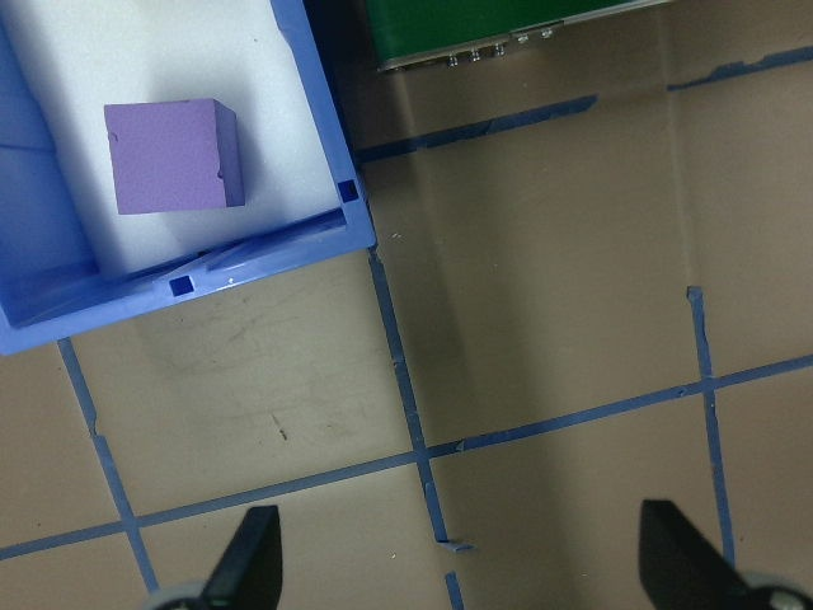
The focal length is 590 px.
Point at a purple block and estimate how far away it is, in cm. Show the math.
Location: (173, 149)
Opposite edges: (112, 160), (238, 151)
Size in pixels = sqrt((238 - 112)^2 + (160 - 151)^2) = 126 px
Physical size: about 7.1 cm
Depth = focal length * physical size / size in pixels = 590 * 7.1 / 126 = 33.2 cm
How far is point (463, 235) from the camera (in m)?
0.435
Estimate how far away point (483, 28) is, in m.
0.346
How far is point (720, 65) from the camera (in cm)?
41.6
